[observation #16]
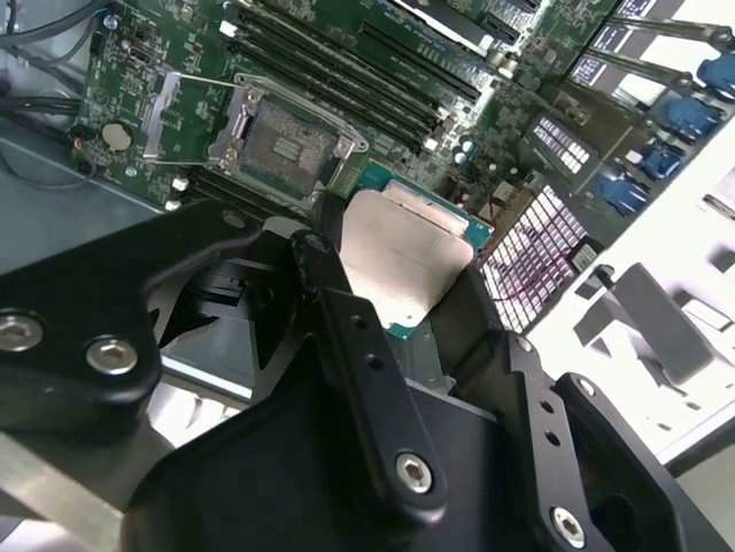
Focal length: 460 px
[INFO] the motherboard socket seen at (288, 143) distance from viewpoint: 33.0 cm
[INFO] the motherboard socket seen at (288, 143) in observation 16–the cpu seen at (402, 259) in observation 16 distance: 21.3 cm
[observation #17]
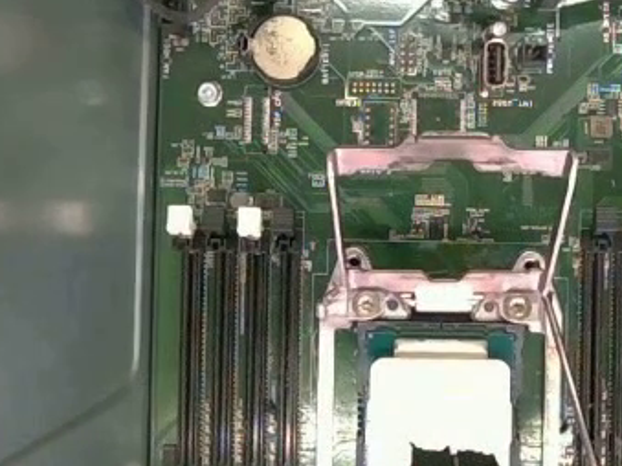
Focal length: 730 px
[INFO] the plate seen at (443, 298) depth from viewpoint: 22.1 cm
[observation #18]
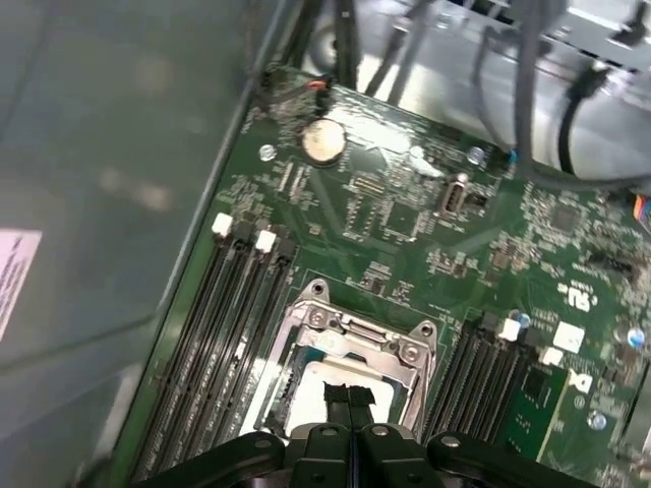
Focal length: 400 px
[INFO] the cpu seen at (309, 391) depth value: 18.5 cm
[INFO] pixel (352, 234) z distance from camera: 19.6 cm
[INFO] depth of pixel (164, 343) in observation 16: 9.8 cm
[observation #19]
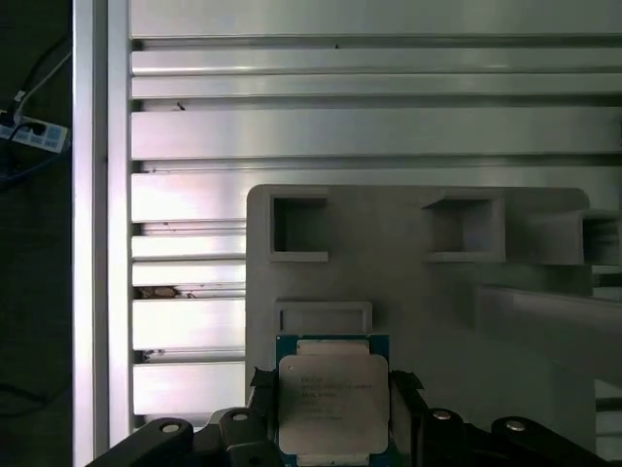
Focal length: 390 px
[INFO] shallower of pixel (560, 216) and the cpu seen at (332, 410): The cpu seen at (332, 410)
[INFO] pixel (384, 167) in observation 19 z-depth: 24.8 cm
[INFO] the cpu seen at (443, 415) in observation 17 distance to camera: 21.9 cm
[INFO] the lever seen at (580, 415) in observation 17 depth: 21.9 cm
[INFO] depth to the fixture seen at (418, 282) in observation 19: 23.8 cm
